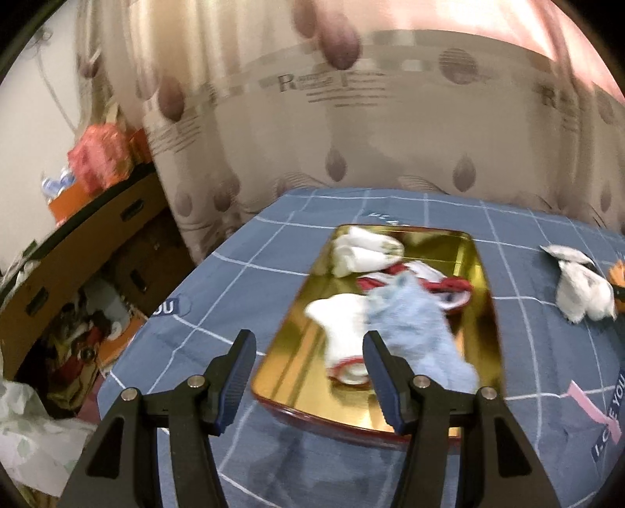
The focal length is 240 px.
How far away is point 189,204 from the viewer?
570mm

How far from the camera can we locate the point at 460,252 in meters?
0.255

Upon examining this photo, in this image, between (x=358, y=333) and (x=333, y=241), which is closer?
(x=358, y=333)

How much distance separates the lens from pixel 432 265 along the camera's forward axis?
10.87 inches

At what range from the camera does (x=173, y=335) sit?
0.845 ft

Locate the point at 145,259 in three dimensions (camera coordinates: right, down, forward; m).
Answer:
(-0.541, -0.035, 0.669)

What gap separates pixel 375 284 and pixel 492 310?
0.383ft

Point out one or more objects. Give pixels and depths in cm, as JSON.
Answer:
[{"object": "shallow rectangular tin tray", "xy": [483, 281], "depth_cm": 18.3}, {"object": "folded white sock", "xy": [363, 252], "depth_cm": 23.9}, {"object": "blue bedspread", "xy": [242, 281], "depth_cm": 32.0}, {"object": "red cuff", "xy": [344, 363], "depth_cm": 15.6}, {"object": "red-and-white garment", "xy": [449, 285], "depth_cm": 19.4}, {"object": "fuzzy light-blue sock", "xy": [418, 324], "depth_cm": 13.8}]

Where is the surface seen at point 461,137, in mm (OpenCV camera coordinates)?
(293, -253, 339)

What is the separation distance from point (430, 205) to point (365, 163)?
0.537 feet

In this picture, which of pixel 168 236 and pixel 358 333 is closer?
pixel 358 333

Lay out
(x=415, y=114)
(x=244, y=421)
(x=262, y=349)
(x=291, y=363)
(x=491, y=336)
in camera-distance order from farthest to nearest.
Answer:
(x=415, y=114)
(x=262, y=349)
(x=291, y=363)
(x=244, y=421)
(x=491, y=336)

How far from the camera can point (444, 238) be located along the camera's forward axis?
25.8cm

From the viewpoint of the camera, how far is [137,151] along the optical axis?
0.568 meters

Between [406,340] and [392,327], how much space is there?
0.013 metres

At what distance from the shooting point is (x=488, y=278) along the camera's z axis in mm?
237

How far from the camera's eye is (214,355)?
0.230m

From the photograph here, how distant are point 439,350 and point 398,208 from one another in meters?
0.318
